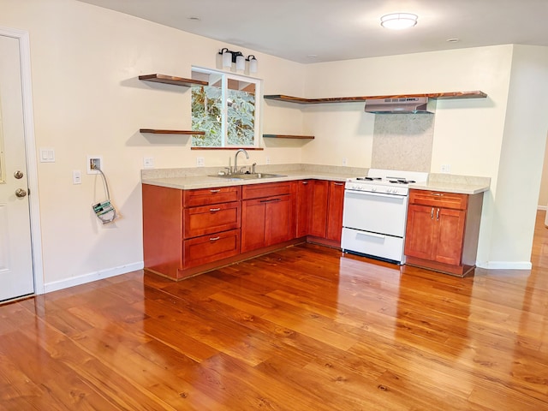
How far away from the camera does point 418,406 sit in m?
2.06

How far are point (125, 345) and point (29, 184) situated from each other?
1.54 m

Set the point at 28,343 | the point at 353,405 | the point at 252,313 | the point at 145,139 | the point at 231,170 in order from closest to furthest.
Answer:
the point at 353,405 < the point at 28,343 < the point at 252,313 < the point at 145,139 < the point at 231,170

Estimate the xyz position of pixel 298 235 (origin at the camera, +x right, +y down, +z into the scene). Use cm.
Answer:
(30, 38, 511)

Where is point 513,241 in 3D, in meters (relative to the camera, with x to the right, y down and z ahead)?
(2.56, 0.39, 4.41)

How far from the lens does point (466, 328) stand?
2971 mm

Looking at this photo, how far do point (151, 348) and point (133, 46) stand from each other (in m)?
2.63

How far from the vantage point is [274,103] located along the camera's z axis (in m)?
5.30

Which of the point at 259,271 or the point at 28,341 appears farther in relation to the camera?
the point at 259,271

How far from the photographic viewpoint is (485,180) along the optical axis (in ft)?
14.3

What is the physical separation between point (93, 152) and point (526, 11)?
362cm

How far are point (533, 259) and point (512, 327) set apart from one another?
2.28m

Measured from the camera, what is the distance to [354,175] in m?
5.33

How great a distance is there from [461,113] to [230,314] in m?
3.26

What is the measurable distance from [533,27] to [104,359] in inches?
163

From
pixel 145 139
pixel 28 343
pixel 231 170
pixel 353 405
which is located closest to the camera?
pixel 353 405

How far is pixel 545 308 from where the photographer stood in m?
3.38

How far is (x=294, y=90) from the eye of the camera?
5539 millimetres

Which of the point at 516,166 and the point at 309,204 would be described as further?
the point at 309,204

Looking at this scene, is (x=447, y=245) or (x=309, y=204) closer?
(x=447, y=245)

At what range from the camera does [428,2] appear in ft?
9.78

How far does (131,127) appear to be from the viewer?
3.79 m

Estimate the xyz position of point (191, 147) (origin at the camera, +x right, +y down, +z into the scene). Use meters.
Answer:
(-0.87, -0.61, 4.35)
